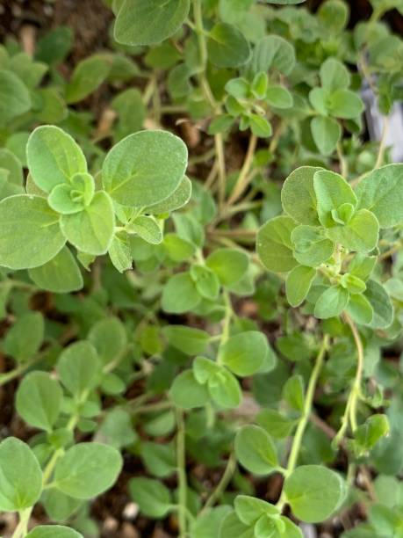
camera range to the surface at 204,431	0.318 meters
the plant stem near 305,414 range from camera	0.270 meters
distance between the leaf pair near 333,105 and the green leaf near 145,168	0.081 meters
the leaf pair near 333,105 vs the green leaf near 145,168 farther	the leaf pair
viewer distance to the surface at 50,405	0.277 meters
